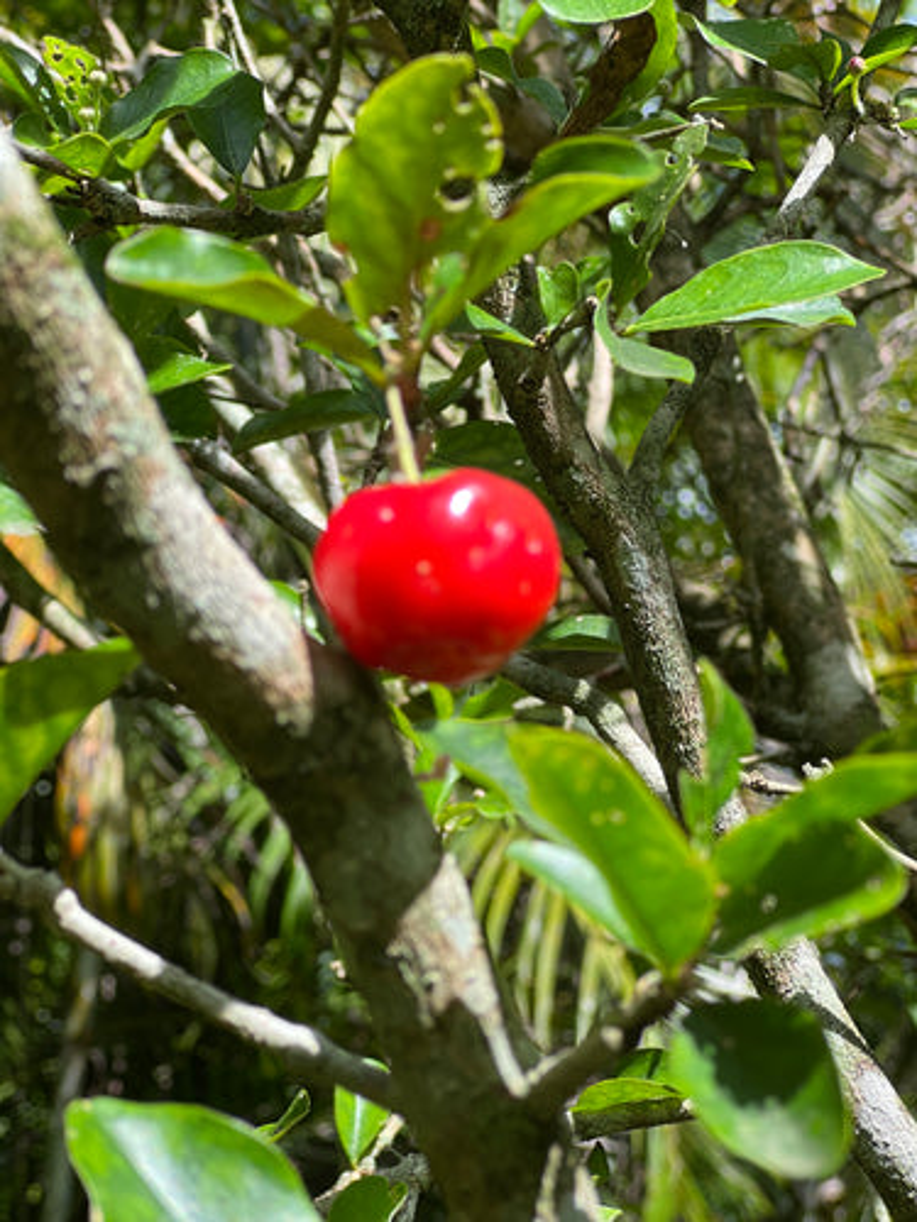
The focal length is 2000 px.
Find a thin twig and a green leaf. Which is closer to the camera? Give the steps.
Thin twig: at (253, 490), depth ≈ 29.0 cm
Green leaf: at (231, 287), depth ≈ 18.5 cm
Compare the depths: 18.5 < 29.0
Closer: green leaf
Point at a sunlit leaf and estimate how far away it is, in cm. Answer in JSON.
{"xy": [756, 284], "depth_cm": 23.7}
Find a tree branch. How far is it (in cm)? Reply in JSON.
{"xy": [172, 213], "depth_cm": 27.0}
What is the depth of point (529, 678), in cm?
28.3
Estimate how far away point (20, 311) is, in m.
0.173
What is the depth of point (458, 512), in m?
0.185
